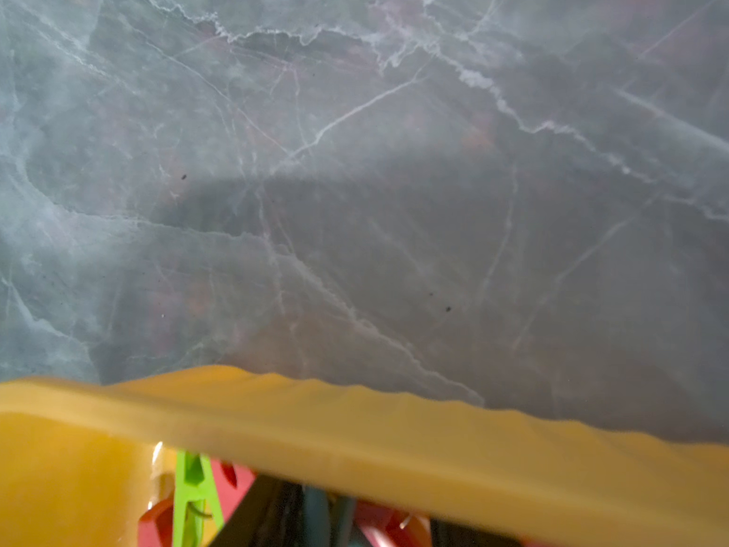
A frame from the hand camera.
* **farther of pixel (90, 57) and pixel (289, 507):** Pixel (90, 57).
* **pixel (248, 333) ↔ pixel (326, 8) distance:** 4.8 in.
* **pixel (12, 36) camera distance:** 6.1 in.
